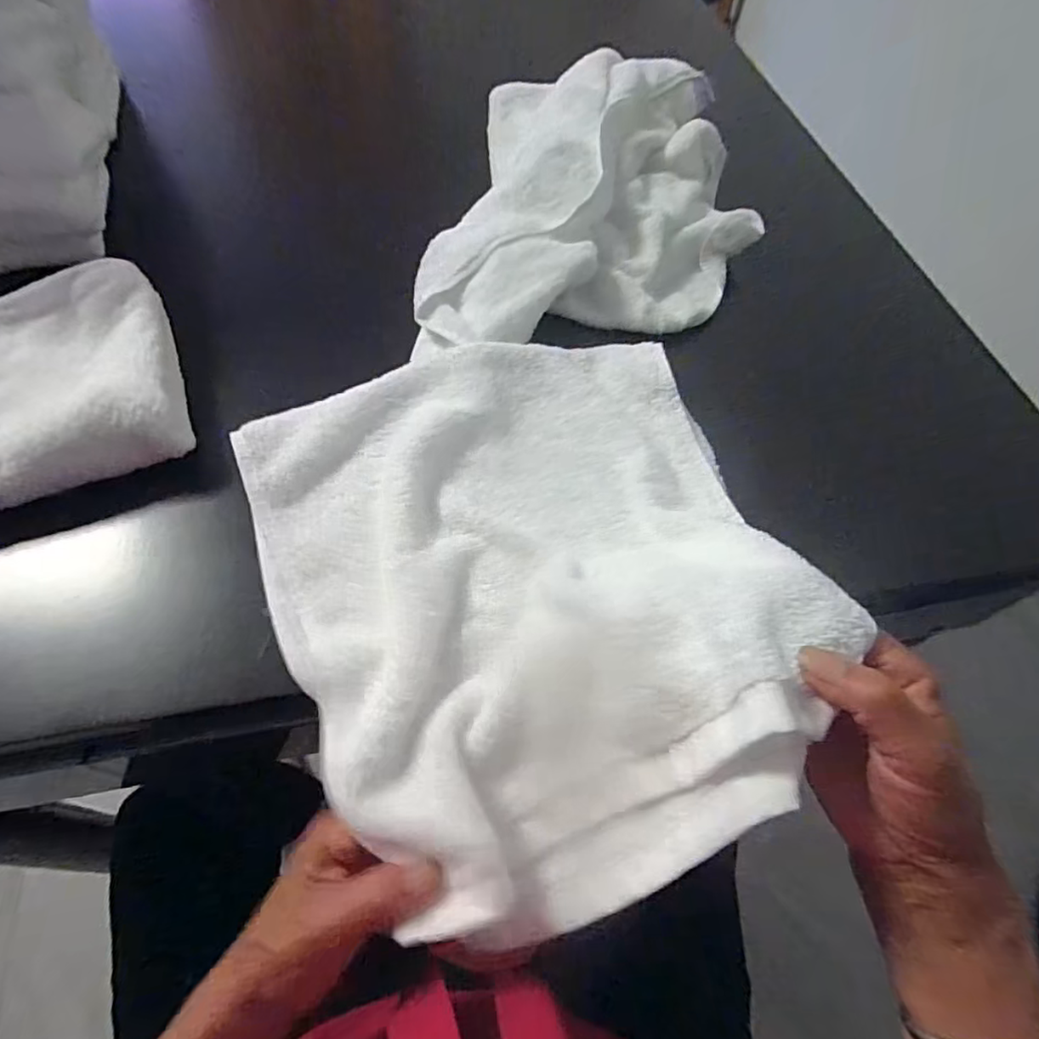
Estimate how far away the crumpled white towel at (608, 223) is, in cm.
54.0
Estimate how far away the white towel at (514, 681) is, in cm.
33.0
